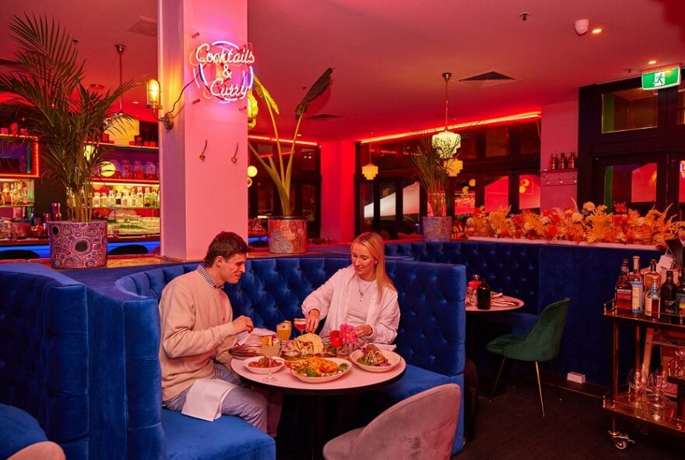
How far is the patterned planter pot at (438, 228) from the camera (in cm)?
584.4
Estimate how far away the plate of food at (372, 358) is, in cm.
252.0
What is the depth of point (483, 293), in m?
4.234
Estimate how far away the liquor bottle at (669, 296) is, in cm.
332.8
